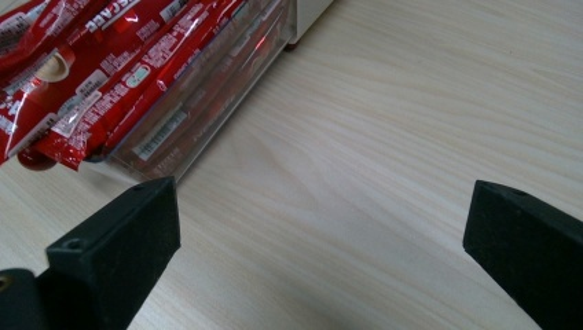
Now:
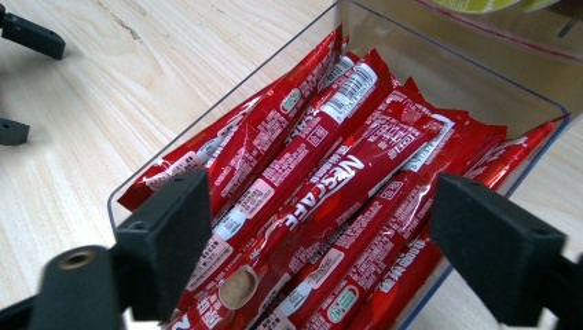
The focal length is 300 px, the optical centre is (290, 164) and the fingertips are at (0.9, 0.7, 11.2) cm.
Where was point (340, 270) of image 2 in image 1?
[135, 56]
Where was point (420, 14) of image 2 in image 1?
out of view
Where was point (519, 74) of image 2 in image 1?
out of view
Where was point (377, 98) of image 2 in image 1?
out of view
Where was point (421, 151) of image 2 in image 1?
out of view
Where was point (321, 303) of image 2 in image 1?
[121, 77]
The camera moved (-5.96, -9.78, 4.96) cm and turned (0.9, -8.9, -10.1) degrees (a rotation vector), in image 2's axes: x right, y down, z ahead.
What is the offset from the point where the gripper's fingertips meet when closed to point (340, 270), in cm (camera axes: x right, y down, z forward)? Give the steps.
Same point in image 1: (135, 56)
Lens distortion: small
Corrected for the turn = (135, 56) rotated by (-0.9, 8.9, 10.1) degrees = (210, 48)
Disparity in y = 48 - 270 = -222 px
Pixels from centre = 48 - 164 = -116 px
Depth = (focal length × move down - pixels from centre × move ahead) / disparity = (300 × (-9.78) - (-116) × 4.96) / (-222) = (-2934 - (-575.36)) / (-222) = -2358.64 / (-222) = 10.6 cm
Right of the camera = (x - centre x) × depth / focal length = (340 - 290) × 10.6 / 300 = 1.8 cm
Down from the camera = (y - centre y) × depth / focal length = (270 - 164) × 10.6 / 300 = 3.7 cm
Offset = (right, down, depth) - fingertips = (1.8, 3.7, 10.6) - (0.9, 0.7, 11.2) = (0.9, 3.0, -0.6) cm
Between the fingers? no
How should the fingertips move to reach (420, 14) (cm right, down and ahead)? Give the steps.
Same point in image 1: out of view, so can't triangulate
Depth ≈ 13.3 cm
Right of the camera = (x - centre x) × depth / focal length = (420 - 290) × 13.3 / 300 = 5.8 cm
Down from the camera = (y - centre y) × depth / focal length = (14 - 164) × 13.3 / 300 = -6.7 cm
Offset = (right, down, depth) - fingertips = (5.8, -6.7, 13.3) - (0.9, 0.7, 11.2) = (4.9, -7.4, 2.1) cm
Between the fingers? no
